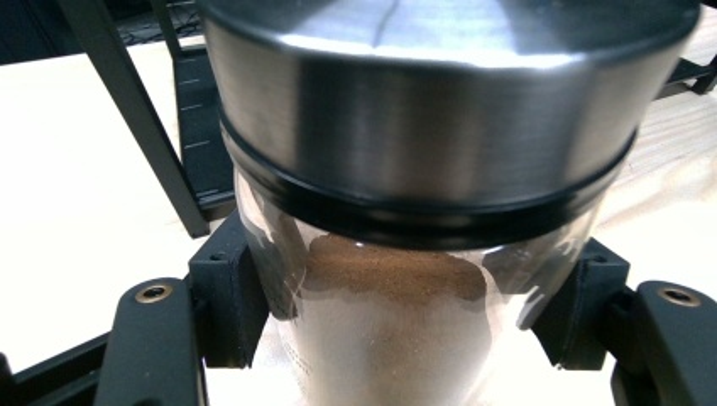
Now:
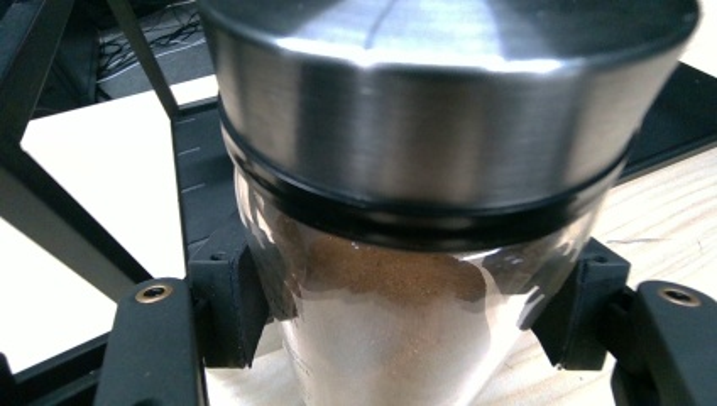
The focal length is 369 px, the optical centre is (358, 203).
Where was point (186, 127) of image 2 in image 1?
[188, 65]
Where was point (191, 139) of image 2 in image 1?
[192, 73]
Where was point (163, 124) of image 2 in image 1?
[167, 67]
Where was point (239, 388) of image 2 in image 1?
hidden
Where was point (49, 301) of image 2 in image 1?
[56, 194]
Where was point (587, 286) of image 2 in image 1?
on the gripper
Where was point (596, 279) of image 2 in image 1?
on the gripper
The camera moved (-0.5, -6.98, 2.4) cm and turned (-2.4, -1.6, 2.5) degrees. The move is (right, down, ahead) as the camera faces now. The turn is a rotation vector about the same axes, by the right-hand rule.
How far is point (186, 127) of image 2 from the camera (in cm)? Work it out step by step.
In image 1: (188, 65)
Lens distortion: small
With the camera's turn undone = (188, 65) rotated by (2.4, 1.6, -2.5) degrees = (192, 56)
Shift in y = 56 - 127 = -71 px
Pixels from centre = 56 - 203 = -147 px
Depth = (focal length · move down - pixels from centre · move ahead) / shift = (369 · (-6.98) - (-147) · 2.4) / (-71) = (-2575.62 - (-352.8)) / (-71) = -2222.82 / (-71) = 31.3 cm
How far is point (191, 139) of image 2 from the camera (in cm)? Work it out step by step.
In image 1: (192, 73)
Lens distortion: small
With the camera's turn undone = (192, 73) rotated by (2.4, 1.6, -2.5) degrees = (196, 64)
Shift in y = 64 - 139 = -75 px
Pixels from centre = 64 - 203 = -139 px
Depth = (focal length · move down - pixels from centre · move ahead) / shift = (369 · (-6.98) - (-139) · 2.4) / (-75) = (-2575.62 - (-333.6)) / (-75) = -2242.02 / (-75) = 29.9 cm
